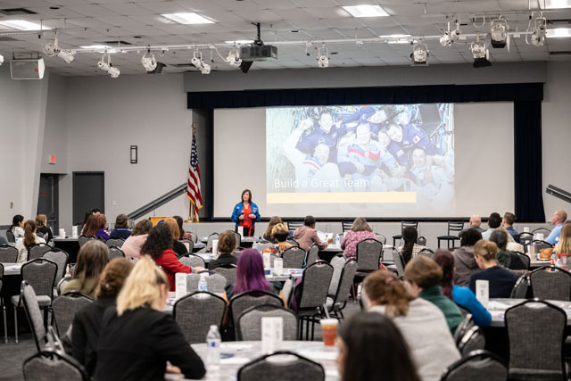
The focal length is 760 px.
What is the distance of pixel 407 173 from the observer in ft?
62.4

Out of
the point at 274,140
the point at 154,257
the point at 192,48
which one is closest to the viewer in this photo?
the point at 154,257

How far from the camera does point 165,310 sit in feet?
20.0

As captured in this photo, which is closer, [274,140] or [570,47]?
[570,47]

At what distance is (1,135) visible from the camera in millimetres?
17750

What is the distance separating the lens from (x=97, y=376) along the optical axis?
3723 mm

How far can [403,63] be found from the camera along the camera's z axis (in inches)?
738

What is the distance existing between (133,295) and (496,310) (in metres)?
3.27

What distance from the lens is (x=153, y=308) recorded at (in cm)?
380

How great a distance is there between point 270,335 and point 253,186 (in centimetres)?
1583

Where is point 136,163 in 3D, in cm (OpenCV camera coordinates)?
(-397, -71, 2023)

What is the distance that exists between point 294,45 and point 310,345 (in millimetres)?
11901

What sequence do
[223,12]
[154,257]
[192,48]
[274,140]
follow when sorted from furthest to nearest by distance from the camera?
[274,140] > [192,48] > [223,12] > [154,257]

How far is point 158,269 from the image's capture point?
415cm

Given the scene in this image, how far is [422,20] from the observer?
13898mm

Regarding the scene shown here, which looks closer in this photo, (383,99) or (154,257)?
(154,257)

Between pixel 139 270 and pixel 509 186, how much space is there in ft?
53.0

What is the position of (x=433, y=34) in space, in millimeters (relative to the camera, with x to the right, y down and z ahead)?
(2948, -3117, 15219)

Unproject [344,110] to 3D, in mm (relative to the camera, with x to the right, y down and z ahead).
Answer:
(1507, -2039, 19359)

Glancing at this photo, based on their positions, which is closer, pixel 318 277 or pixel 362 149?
pixel 318 277

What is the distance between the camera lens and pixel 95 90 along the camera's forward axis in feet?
67.2

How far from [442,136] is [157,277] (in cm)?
1563

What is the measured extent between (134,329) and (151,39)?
12565 mm
